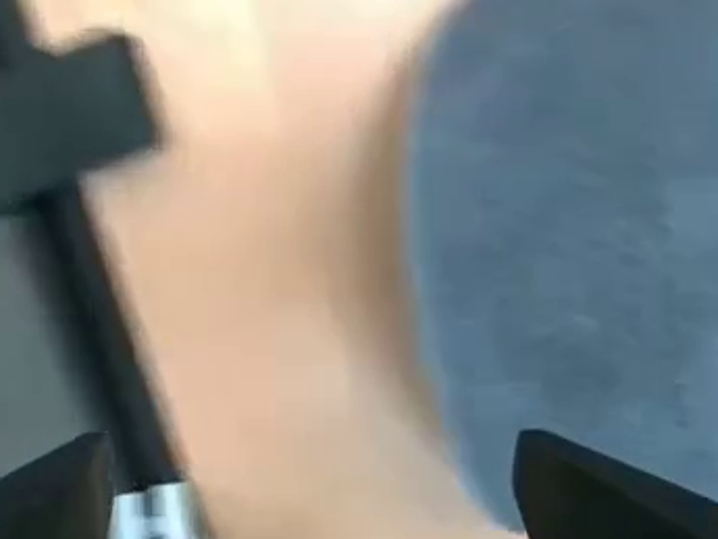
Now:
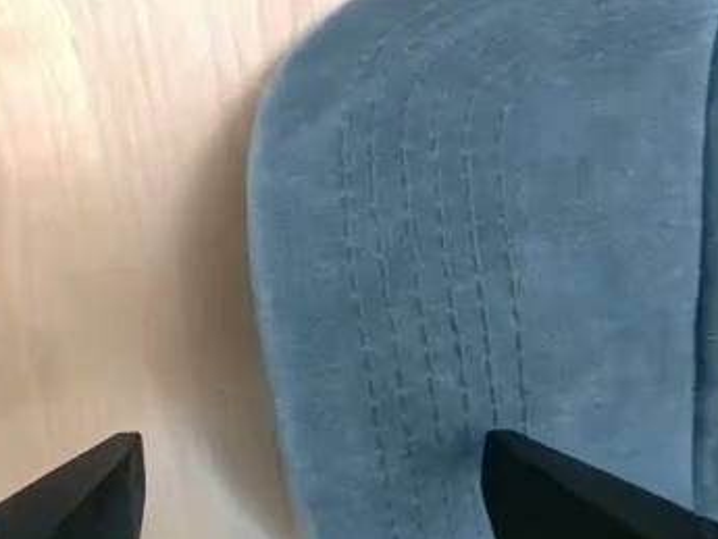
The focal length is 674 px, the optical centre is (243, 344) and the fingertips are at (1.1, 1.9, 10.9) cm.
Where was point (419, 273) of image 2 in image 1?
[566, 221]
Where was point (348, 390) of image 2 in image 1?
[489, 329]
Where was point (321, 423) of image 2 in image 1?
[462, 357]
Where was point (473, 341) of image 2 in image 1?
[619, 285]
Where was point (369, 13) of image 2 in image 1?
out of view
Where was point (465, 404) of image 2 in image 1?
[607, 342]
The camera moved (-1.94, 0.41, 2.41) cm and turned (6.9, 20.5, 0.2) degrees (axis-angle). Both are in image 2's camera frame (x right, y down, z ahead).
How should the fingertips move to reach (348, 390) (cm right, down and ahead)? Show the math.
In image 1: (489, 329)
Lens distortion: small
With the camera's turn undone = (489, 329) rotated by (-6.9, -20.5, -0.2) degrees = (238, 409)
Shift in x = 238 − 348 = -110 px
Pixels from centre = 238 − 243 = -5 px
Depth = (focal length × move right − pixels from centre × move ahead) ÷ shift = (674 × (-1.94) − (-5) × 2.41) ÷ (-110) = (-1307.56 − (-12.05)) ÷ (-110) = -1295.51 ÷ (-110) = 11.8 cm
Right of the camera = (x − centre x) × depth ÷ focal length = (348 − 243) × 11.8 ÷ 674 = 1.8 cm
Down from the camera = (y − centre y) × depth ÷ focal length = (390 − 344) × 11.8 ÷ 674 = 0.8 cm
Offset = (right, down, depth) − fingertips = (1.8, 0.8, 11.8) − (1.1, 1.9, 10.9) = (0.7, -1.1, 0.9) cm
Is that point where the fingertips would close? maybe
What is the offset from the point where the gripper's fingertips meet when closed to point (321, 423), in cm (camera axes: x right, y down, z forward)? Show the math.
In image 1: (462, 357)
Lens distortion: small
With the camera's turn undone = (462, 357) rotated by (-6.9, -20.5, -0.2) degrees = (214, 437)
Shift in x = 214 − 321 = -107 px
Pixels from centre = 214 − 243 = -29 px
Depth = (focal length × move right − pixels from centre × move ahead) ÷ shift = (674 × (-1.94) − (-29) × 2.41) ÷ (-107) = (-1307.56 − (-69.89)) ÷ (-107) = -1237.67 ÷ (-107) = 11.6 cm
Right of the camera = (x − centre x) × depth ÷ focal length = (321 − 243) × 11.6 ÷ 674 = 1.3 cm
Down from the camera = (y − centre y) × depth ÷ focal length = (423 − 344) × 11.6 ÷ 674 = 1.4 cm
Offset = (right, down, depth) − fingertips = (1.3, 1.4, 11.6) − (1.1, 1.9, 10.9) = (0.2, -0.5, 0.7) cm
Is that point where the fingertips would close? maybe
